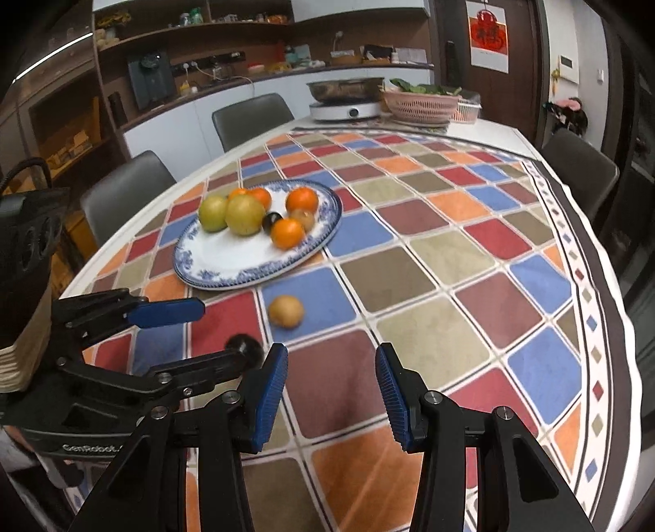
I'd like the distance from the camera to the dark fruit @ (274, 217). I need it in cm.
around 26.9 centimetres
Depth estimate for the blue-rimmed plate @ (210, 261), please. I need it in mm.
around 263 millimetres
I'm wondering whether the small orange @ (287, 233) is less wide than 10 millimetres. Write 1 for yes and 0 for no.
0
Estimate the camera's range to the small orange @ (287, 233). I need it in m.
around 0.242 metres
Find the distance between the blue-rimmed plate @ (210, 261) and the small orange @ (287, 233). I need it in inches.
around 3.9 inches
